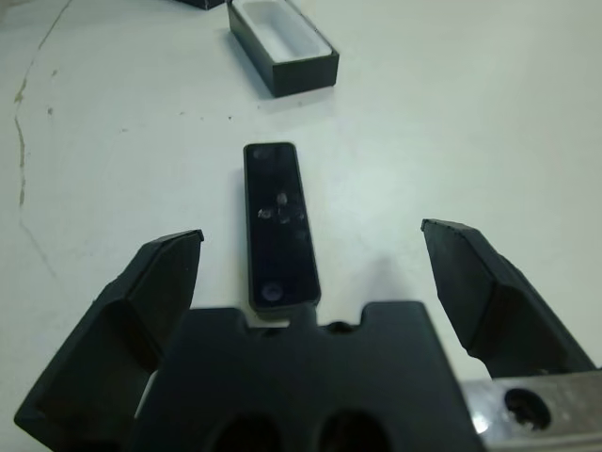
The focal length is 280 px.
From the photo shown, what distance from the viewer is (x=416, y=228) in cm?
14.8

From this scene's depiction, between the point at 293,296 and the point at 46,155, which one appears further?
the point at 46,155

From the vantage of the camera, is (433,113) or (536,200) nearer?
(536,200)

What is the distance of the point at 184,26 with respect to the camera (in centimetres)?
24.3

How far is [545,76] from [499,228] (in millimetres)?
189

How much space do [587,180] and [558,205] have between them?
39mm

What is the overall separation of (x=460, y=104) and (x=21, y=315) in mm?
286

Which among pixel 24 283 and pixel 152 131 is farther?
pixel 152 131

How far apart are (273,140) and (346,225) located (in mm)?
75

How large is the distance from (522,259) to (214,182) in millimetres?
168

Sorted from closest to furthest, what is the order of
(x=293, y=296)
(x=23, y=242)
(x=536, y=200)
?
(x=293, y=296) < (x=23, y=242) < (x=536, y=200)

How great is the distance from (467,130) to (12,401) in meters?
0.28

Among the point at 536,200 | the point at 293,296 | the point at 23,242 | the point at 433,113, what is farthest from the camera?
the point at 433,113

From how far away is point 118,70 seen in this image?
206mm

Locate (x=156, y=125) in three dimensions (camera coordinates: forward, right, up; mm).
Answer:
(176, -98, 73)

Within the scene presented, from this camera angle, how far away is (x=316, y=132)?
0.599ft

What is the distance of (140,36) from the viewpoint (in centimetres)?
23.2

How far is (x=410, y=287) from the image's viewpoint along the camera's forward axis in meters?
0.13

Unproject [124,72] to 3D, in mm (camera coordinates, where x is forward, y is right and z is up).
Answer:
(205, -139, 126)

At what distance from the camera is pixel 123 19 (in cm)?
24.8

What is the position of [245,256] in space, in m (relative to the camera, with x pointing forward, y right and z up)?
(0.134, -0.031, -0.007)

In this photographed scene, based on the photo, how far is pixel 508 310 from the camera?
0.239 ft

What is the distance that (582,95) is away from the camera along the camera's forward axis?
22.6cm
